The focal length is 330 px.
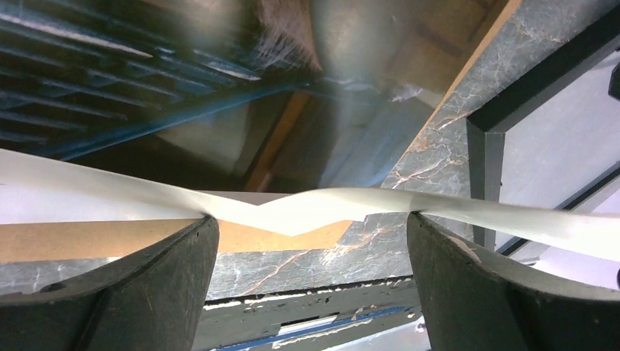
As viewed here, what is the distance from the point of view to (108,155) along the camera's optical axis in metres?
0.106

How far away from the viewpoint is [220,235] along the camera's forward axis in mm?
159

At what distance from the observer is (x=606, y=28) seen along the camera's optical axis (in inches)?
7.34

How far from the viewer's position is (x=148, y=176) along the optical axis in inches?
4.66

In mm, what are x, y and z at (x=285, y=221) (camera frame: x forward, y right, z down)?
(164, -12, 23)

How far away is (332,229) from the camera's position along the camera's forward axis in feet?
0.662

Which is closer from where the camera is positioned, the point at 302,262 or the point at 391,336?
the point at 302,262

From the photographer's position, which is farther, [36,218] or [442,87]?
[442,87]

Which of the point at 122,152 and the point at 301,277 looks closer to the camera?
the point at 122,152

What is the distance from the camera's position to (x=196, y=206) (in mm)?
136

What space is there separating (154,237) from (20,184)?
5.2 cm

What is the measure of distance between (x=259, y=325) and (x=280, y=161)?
161 mm

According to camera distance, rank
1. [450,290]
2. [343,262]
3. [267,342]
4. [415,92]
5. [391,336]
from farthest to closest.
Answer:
[391,336]
[267,342]
[343,262]
[415,92]
[450,290]

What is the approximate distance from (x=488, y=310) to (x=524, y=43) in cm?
15.6

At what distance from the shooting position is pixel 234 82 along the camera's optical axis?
0.361ft

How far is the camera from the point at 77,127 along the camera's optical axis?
9.7 centimetres

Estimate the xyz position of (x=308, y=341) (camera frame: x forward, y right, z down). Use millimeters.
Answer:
(317, -2, 161)

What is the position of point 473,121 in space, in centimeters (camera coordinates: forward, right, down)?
(19.1, 9.6, -3.2)

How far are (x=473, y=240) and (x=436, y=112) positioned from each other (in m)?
0.245

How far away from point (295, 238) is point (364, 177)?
0.174 feet

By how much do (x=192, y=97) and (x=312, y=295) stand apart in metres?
0.198

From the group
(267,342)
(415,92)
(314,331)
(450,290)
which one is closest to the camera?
(450,290)

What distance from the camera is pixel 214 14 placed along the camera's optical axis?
9.4 cm
